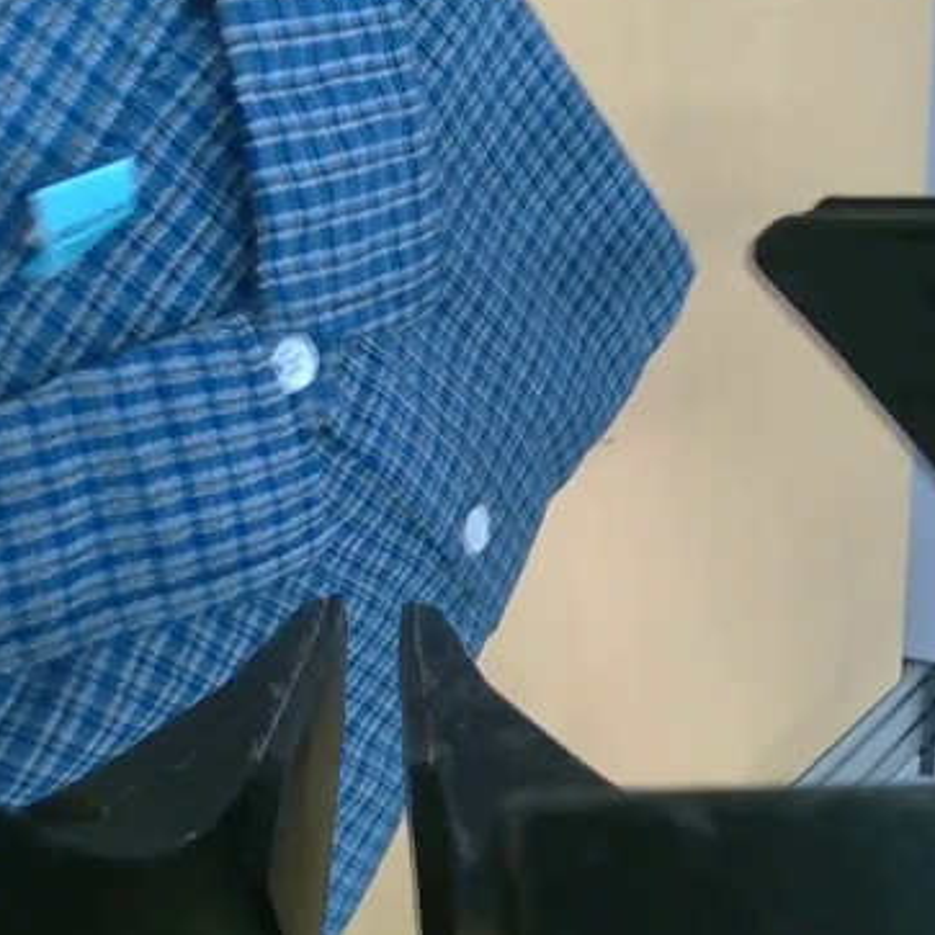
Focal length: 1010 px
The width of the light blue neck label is 0.012 m.
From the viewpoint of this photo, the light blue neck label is 0.184 m away.
